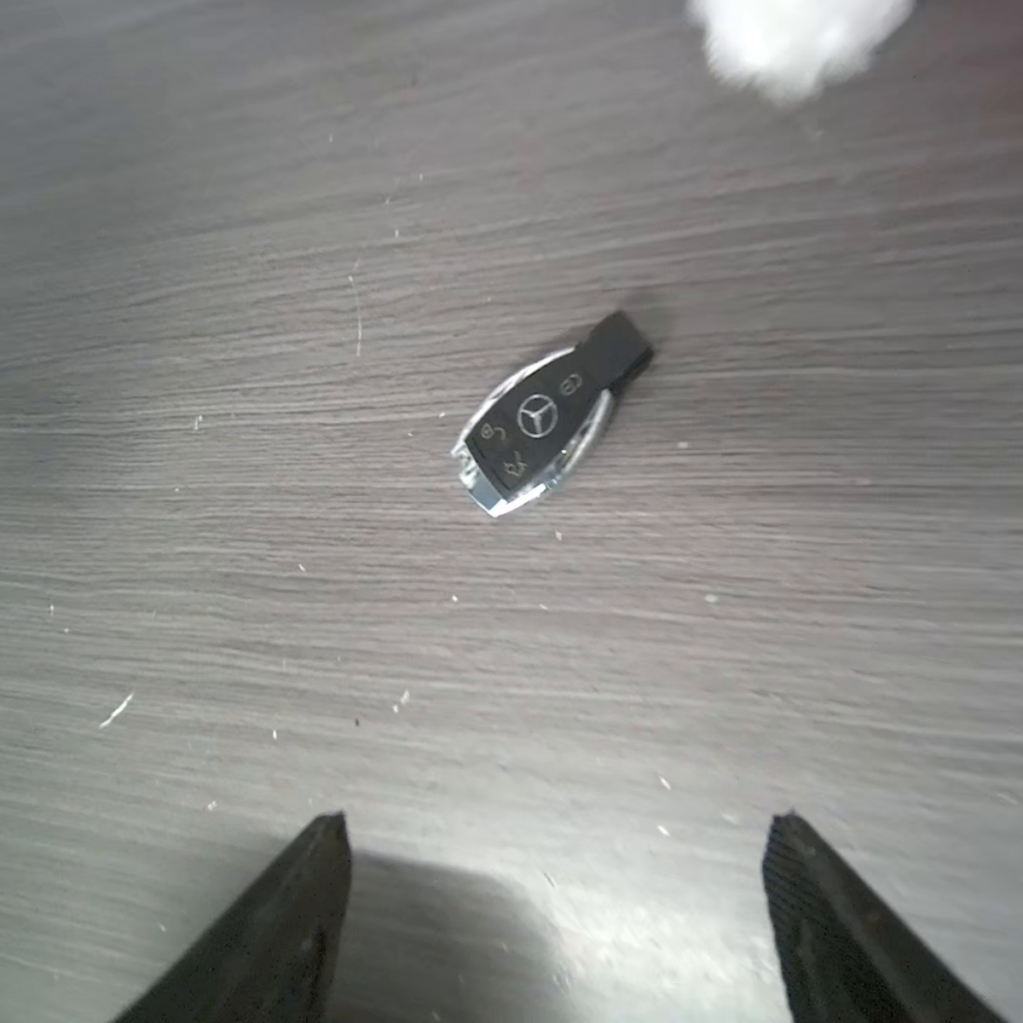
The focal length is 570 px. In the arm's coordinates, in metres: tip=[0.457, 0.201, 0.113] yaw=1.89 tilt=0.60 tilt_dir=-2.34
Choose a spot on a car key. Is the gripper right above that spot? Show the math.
Car key: at (539, 420)
Going straight down, the gripper lands at: (669, 699)
Offset right in the image ≈ -0.039 m
Offset up in the image ≈ 0.083 m
Image right, in the arm's axes = (cos(yaw), sin(yaw)) = (cos(1.89), sin(1.89)) = (-0.314, 0.949)
Image up, in the arm's axes = (-sin(yaw), cos(yaw)) = (-0.949, -0.314)
Move = offset right · image right + offset up · image up = -0.039 · (-0.314, 0.949) + 0.083 · (-0.949, -0.314) = (-0.067, -0.063) m
Target = tip + move = (0.457, 0.201) + (-0.067, -0.063) = (0.390, 0.138) m
Distance to move = √((-0.067)² + (-0.063)²) = 0.092 m
Lined up (within 0.02 m)? 0.092 ≥ 0.02, so no
